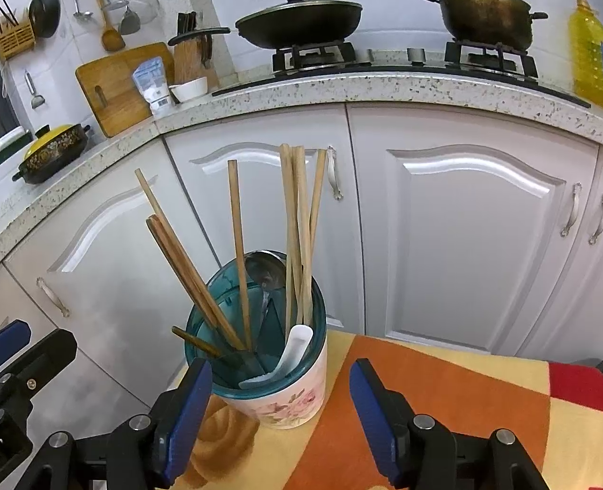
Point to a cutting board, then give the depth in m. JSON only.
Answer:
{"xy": [117, 91], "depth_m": 0.701}

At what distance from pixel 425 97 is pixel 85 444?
474 millimetres

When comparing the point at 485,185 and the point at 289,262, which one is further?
the point at 485,185

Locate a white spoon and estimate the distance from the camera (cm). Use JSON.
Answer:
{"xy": [290, 353], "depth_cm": 18.5}

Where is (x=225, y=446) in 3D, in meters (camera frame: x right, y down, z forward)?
(-0.077, 0.210, 0.246)

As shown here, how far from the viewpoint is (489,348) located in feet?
2.024

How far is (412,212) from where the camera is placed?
0.512 meters

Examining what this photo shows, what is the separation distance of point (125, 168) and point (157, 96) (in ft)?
1.285

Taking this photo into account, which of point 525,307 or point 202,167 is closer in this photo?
point 525,307

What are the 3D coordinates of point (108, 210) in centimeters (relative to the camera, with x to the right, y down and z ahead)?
(-40.6, -9.0, 52.3)

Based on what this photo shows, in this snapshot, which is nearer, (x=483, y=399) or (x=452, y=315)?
(x=483, y=399)

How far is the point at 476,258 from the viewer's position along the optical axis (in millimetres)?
502

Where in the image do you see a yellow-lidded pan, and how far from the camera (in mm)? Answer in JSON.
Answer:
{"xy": [53, 153], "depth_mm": 586}

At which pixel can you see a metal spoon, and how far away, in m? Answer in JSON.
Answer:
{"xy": [267, 269], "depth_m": 0.250}

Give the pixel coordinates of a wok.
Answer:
(297, 20)

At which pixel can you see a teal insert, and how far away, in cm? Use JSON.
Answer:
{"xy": [266, 388], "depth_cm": 18.4}

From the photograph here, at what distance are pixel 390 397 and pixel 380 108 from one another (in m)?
0.441

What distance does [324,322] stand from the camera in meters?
0.211

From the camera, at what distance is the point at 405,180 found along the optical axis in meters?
0.480

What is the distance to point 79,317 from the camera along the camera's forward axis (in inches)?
18.41

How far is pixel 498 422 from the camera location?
0.684ft

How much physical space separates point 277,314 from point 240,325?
38mm

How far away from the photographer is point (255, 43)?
0.624 meters
